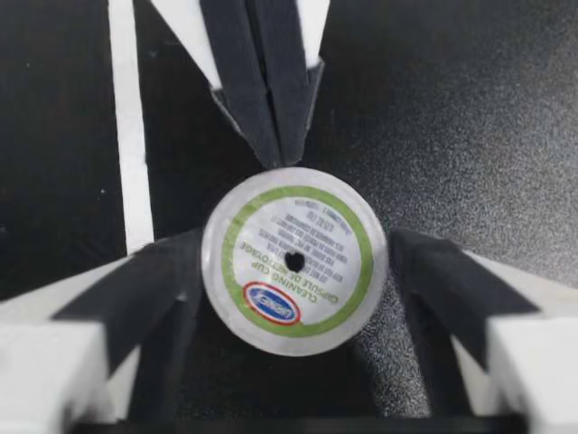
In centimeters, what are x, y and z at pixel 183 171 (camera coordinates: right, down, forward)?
(-4.1, -1.4, 19.3)

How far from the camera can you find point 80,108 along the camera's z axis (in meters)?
0.20

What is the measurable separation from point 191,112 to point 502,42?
0.11 metres

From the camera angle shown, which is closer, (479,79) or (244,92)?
(244,92)

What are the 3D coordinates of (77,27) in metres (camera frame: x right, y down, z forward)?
(-0.081, -0.065, 0.202)

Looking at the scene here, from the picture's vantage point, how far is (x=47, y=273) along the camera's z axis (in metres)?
0.19

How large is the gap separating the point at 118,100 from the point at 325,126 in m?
0.07

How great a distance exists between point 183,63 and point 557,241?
14.0 cm

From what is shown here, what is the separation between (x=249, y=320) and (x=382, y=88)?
4.20 inches

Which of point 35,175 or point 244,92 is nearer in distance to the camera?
point 244,92

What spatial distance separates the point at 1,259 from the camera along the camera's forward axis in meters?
0.19

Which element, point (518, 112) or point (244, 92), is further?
point (518, 112)

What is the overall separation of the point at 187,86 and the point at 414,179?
0.08m

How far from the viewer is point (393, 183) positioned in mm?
193

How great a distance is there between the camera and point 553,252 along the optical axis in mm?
190

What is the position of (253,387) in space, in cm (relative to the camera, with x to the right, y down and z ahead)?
(-1.7, 5.5, 18.2)

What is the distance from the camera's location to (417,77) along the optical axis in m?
0.20

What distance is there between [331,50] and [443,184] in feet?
0.20

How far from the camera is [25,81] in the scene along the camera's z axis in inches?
7.81

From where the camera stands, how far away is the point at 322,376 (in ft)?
0.60

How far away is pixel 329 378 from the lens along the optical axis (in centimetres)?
18.3
